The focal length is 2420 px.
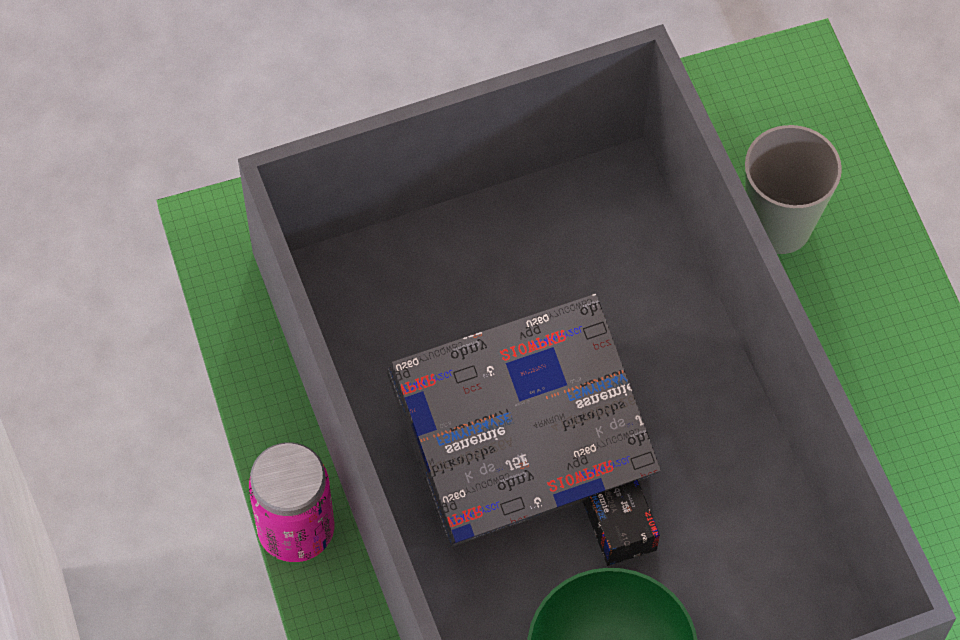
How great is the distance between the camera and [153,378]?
10.169 ft

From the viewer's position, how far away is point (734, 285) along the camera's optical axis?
2.168 meters

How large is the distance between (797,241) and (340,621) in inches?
21.62

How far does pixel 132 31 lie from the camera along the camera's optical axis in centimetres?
334.0

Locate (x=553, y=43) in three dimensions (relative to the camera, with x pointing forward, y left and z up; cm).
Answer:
(333.5, -10.1, 38.1)

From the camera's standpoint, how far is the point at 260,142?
3260 millimetres

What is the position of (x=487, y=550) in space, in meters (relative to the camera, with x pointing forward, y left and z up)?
(2.115, -0.007, -0.201)

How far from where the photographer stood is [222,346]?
2.207 m

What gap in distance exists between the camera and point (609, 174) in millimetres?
2289

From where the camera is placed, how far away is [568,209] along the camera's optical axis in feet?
7.451

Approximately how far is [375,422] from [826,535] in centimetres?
41.2

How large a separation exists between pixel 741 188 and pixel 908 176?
1207mm

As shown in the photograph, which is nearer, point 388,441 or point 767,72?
point 388,441

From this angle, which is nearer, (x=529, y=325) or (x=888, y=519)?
(x=888, y=519)

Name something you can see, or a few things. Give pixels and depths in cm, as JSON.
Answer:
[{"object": "cup", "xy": [791, 180], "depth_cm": 225.2}]

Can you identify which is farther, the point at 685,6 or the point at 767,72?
the point at 685,6

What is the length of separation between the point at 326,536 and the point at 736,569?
1.174 feet

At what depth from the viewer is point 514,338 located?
82.62 inches
